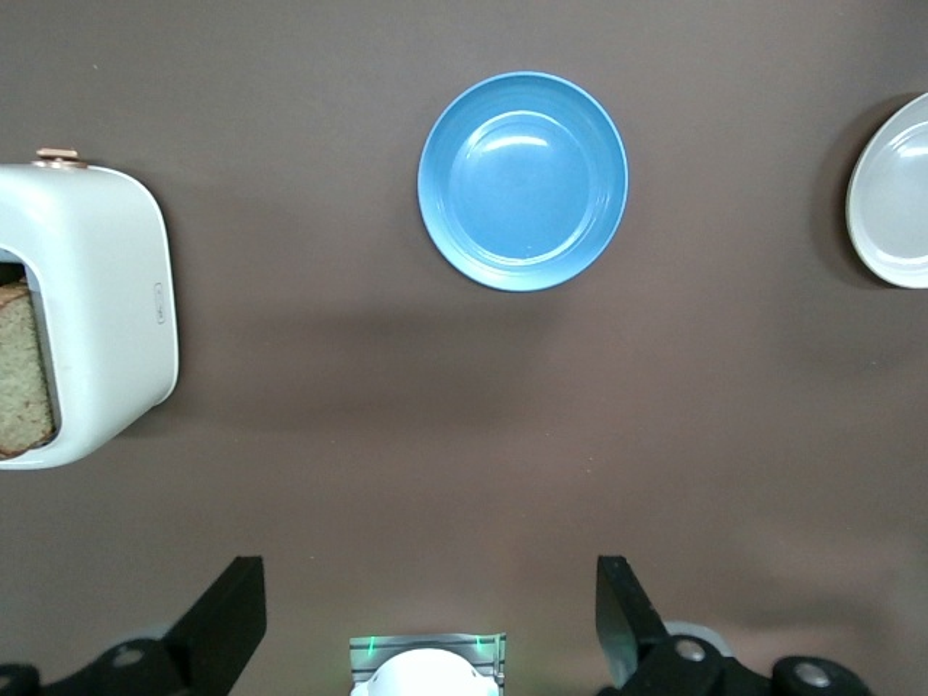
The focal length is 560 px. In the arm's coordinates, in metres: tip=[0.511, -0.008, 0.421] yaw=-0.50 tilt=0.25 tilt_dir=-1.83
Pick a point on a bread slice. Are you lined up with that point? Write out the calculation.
Bread slice: at (26, 427)
Spot straight below the gripper: (432, 280)
Error right in the picture ≈ -0.287 m
Error up in the picture ≈ -0.055 m
Picture right, in the arm's axes = (cos(yaw), sin(yaw)) = (cos(-0.50), sin(-0.50)) = (0.878, -0.479)
Picture up, in the arm's axes = (-sin(yaw), cos(yaw)) = (0.479, 0.878)
Move = error right × picture right + error up × picture up = -0.287 × (0.878, -0.479) + (-0.055) × (0.479, 0.878) = (-0.278, 0.089) m
Goal = tip + move = (0.511, -0.008) + (-0.278, 0.089) = (0.233, 0.081) m
Distance to move = √((-0.278)² + 0.089²) = 0.292 m
Lined up (within 0.02 m)? 0.292 ≥ 0.02, so no
